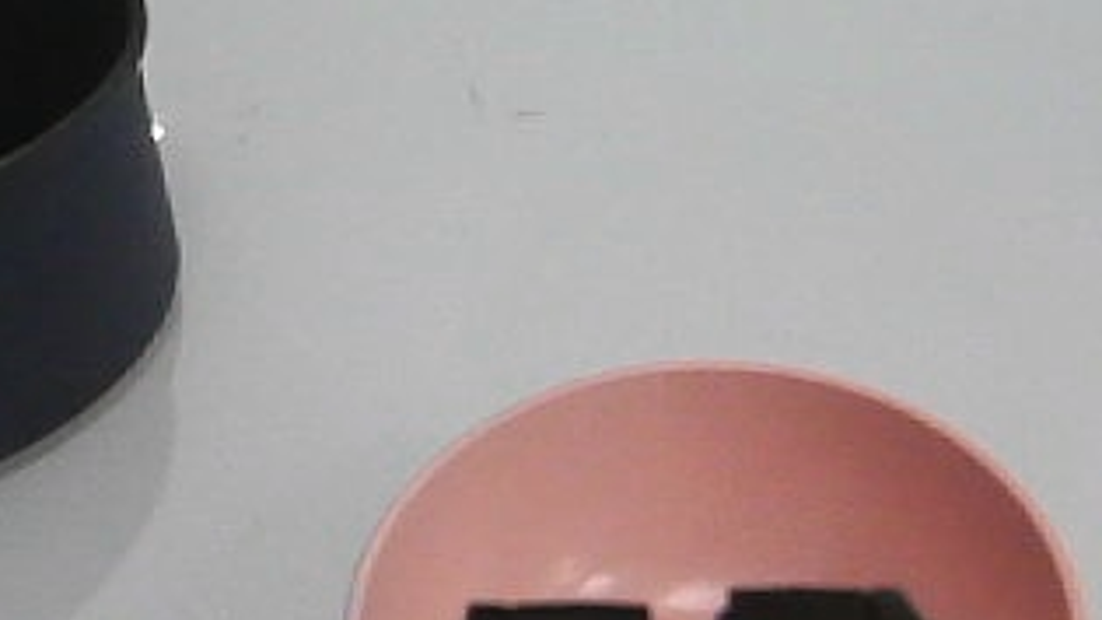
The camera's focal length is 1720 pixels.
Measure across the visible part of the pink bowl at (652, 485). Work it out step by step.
Real size ≈ 13.3 cm
Edge pixels: (356, 571), (1066, 560)
Size in pixels = √((1066 - 356)² + (571 - 560)²) = 710 px
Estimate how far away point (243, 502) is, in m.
0.417
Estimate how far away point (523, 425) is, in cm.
35.7
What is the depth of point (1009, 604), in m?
0.334
